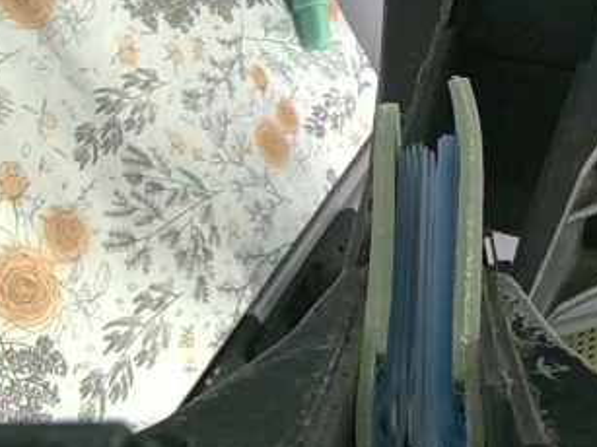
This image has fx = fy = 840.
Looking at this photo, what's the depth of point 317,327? 11.2 centimetres
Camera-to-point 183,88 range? 58.4 centimetres
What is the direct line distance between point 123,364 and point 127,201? 9.7 centimetres
